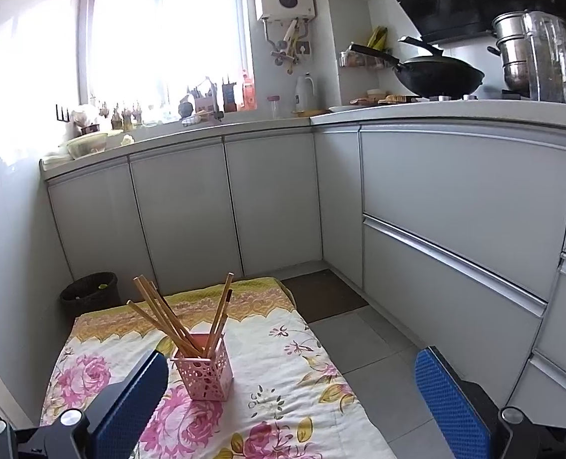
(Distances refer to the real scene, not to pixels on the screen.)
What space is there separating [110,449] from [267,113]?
1869mm

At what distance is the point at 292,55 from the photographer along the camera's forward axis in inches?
66.59

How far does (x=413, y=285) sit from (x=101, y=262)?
1240mm

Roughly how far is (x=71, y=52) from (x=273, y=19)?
4.092 ft

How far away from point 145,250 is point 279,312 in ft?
2.646

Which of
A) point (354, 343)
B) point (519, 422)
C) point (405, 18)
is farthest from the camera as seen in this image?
point (405, 18)

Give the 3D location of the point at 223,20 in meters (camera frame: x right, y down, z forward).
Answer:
(-0.391, -1.381, 1.651)

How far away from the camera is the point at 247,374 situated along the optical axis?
0.518m

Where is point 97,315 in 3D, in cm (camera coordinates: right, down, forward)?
(-53.6, 22.9, 74.4)

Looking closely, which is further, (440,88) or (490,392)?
(440,88)

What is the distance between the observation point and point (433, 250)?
752mm

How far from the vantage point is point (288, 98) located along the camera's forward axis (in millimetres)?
1764

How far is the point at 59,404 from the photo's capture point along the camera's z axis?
42.1cm

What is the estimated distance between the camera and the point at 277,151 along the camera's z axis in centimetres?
132.1

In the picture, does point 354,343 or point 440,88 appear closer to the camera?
point 440,88

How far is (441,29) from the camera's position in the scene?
98.1 centimetres

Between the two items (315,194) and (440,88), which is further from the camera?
(315,194)

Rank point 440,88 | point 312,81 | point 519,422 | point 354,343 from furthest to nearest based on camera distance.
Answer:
point 312,81 > point 354,343 > point 440,88 > point 519,422

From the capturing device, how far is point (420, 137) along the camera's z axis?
0.718 meters

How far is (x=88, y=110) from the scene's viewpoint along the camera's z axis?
4.737ft

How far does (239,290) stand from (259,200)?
1.996ft

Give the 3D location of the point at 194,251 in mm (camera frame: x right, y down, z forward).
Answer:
(-392, 90, 1318)

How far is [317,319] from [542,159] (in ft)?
3.260
